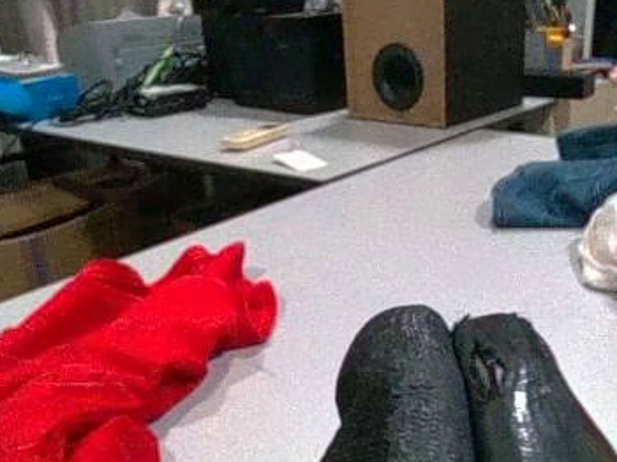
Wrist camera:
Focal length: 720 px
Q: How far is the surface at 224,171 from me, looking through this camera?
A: Depth: 43.0 inches.
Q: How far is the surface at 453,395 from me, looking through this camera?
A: Depth: 2.9 inches.
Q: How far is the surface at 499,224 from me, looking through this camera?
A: Depth: 29.6 inches.
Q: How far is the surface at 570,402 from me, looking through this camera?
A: Depth: 2.8 inches.
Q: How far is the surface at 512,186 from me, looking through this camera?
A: Depth: 30.6 inches.
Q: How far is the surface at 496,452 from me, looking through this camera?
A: Depth: 2.5 inches.
